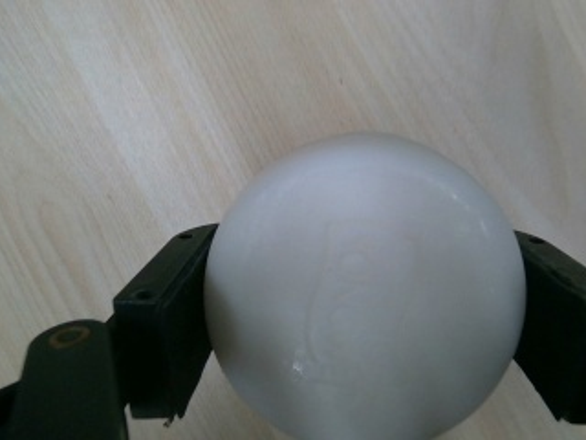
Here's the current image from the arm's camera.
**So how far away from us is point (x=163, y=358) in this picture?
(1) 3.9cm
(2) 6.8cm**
(2)

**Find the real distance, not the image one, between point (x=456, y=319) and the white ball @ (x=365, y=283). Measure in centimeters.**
1.8cm

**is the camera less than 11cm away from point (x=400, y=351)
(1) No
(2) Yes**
(2)

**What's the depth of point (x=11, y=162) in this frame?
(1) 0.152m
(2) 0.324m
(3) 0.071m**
(1)

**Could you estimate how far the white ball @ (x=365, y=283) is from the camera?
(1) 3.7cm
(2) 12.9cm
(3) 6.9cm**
(3)

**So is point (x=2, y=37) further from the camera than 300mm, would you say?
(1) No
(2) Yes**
(1)

